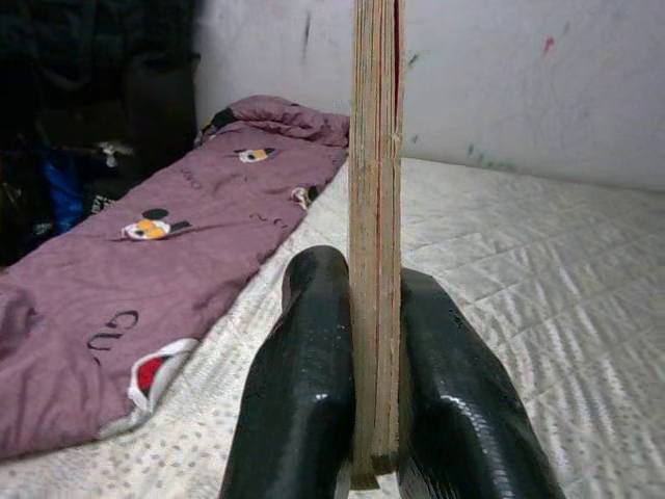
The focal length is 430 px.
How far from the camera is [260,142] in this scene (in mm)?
1353

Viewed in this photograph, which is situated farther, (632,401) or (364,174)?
(632,401)

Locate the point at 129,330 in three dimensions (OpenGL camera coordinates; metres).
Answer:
(-0.294, -0.121, -0.602)

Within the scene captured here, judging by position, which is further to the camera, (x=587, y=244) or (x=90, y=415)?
(x=587, y=244)

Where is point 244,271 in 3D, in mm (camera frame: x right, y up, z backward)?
(-163, -47, -766)

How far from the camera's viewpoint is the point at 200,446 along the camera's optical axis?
480 millimetres

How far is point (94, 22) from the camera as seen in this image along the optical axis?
1.048m

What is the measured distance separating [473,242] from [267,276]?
47.4cm

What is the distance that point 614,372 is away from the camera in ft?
2.070

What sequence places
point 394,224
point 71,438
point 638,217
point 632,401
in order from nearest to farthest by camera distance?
1. point 394,224
2. point 71,438
3. point 632,401
4. point 638,217

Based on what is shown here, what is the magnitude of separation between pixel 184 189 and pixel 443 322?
3.486 feet

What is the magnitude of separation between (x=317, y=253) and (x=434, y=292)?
0.030 metres

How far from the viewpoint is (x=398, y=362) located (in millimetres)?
70

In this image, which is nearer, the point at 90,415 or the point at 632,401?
the point at 90,415

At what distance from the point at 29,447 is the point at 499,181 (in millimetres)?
1291

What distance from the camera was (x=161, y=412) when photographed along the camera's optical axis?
51.7 centimetres

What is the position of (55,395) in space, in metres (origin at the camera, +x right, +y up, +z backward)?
(-0.317, -0.170, -0.477)

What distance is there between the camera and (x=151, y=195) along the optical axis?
1.009m

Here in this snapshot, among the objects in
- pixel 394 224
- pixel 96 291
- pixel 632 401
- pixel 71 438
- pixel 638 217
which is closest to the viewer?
pixel 394 224

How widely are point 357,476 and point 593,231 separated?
1.193 m

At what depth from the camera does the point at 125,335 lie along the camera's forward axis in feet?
1.944

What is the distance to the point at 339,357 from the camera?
0.061 m
